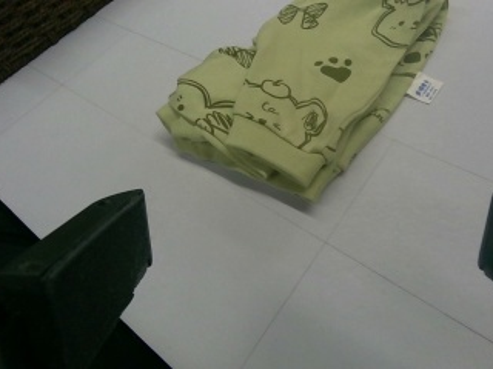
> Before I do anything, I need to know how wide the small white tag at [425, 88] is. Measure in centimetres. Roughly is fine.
2 cm
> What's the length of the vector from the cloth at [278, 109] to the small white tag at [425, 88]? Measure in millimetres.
120 mm
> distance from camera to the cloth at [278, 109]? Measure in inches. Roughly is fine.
9 in
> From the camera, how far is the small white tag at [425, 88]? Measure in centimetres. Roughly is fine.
26 cm
